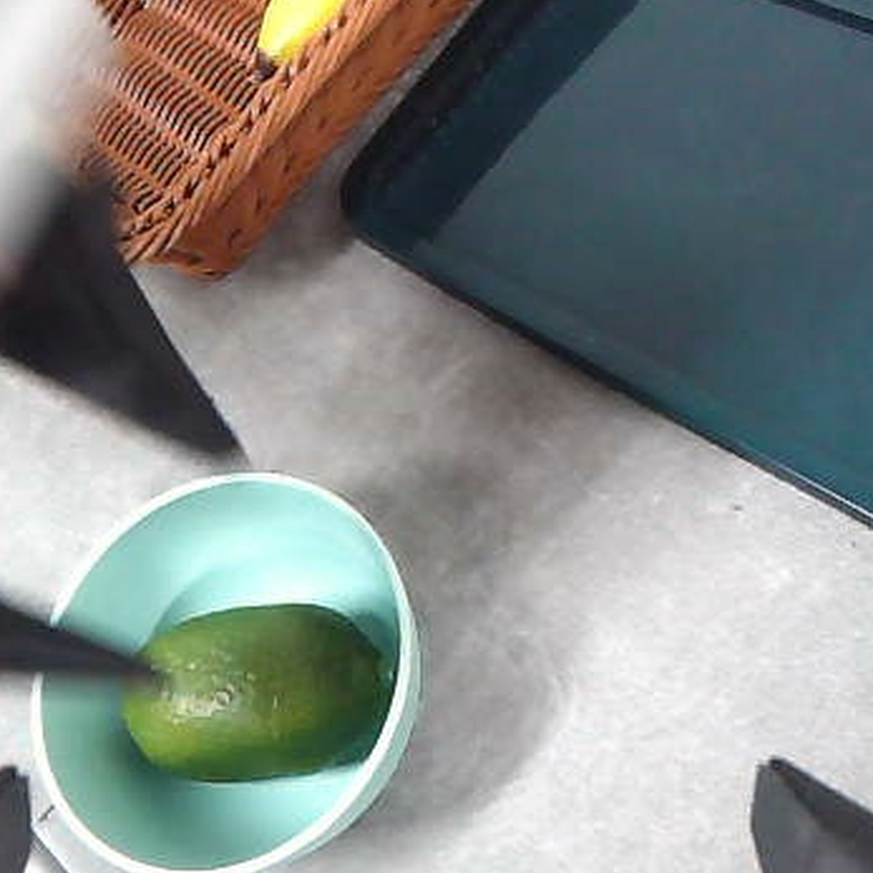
The horizontal direction the bowl at (227, 547) must move in the image to reach the dark tray at (778, 230) is right.
Toward the bowl at (227, 547), the dark tray at (778, 230) must move in the image in this vertical direction: down.
